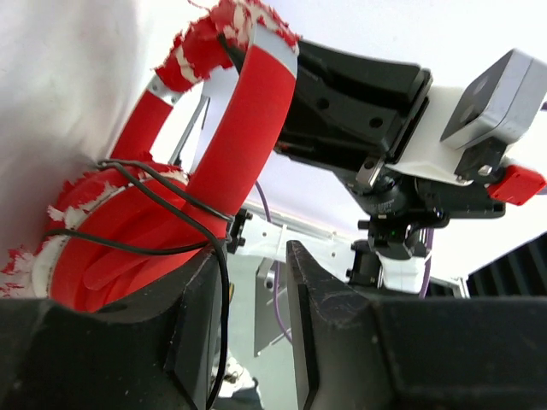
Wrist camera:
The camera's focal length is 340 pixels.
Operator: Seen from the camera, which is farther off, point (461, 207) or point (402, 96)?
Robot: Point (461, 207).
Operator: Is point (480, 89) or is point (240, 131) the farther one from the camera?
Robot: Point (480, 89).
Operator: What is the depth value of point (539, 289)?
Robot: Approximately 79.6 inches.
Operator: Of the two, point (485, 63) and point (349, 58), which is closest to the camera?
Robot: Point (349, 58).
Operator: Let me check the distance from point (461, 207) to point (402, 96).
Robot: Approximately 4.5 inches.
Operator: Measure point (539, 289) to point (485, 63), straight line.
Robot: Approximately 80.7 inches.
